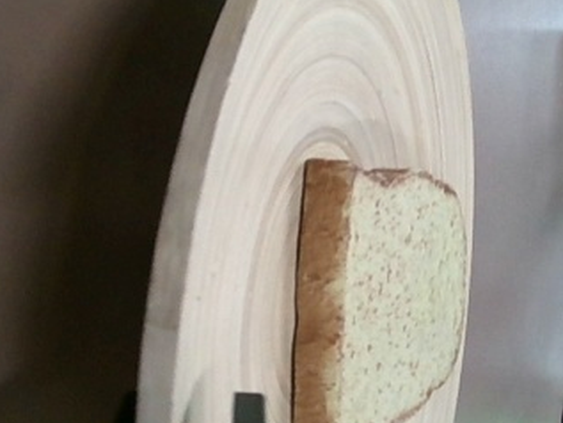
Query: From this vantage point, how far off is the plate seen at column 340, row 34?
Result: 234 mm.
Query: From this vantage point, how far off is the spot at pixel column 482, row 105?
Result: 562 mm.
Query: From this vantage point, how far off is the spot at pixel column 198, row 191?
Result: 130 mm.
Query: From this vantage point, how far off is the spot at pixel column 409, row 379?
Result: 297 mm.
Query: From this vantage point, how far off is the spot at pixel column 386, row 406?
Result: 277 mm.
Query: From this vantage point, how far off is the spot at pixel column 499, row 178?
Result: 632 mm.
